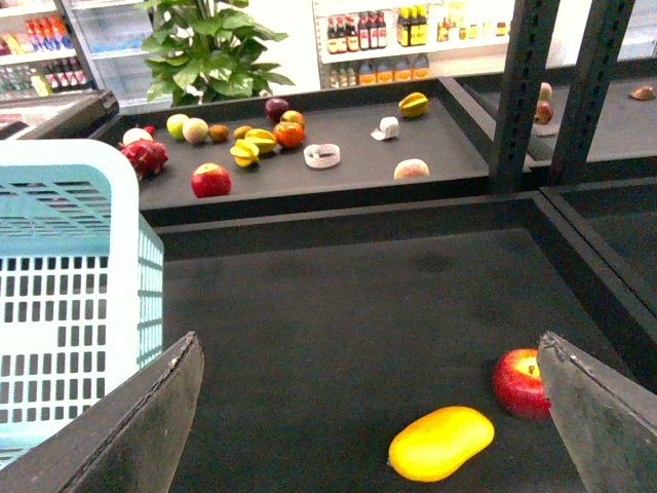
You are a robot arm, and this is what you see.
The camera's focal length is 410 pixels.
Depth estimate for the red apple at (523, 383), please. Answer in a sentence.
The range from the camera to the red apple at (523, 383) is 18.2 inches.
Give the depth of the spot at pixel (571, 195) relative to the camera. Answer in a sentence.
The distance between the lens and the spot at pixel (571, 195) is 30.5 inches.
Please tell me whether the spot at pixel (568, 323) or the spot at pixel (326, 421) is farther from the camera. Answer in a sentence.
Between the spot at pixel (568, 323) and the spot at pixel (326, 421), the more distant from the lens is the spot at pixel (568, 323).
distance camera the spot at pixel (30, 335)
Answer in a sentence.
The depth of the spot at pixel (30, 335) is 17.6 inches.
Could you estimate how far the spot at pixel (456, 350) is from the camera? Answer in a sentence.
From the lens, the spot at pixel (456, 350) is about 22.7 inches away.
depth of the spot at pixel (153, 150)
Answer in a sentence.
Along the camera's viewing axis, the spot at pixel (153, 150) is 44.3 inches out.
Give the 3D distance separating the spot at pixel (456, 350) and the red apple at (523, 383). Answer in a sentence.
As the crow flies, the spot at pixel (456, 350) to the red apple at (523, 383) is 4.9 inches.
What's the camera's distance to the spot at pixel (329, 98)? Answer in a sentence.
The depth of the spot at pixel (329, 98) is 55.7 inches.
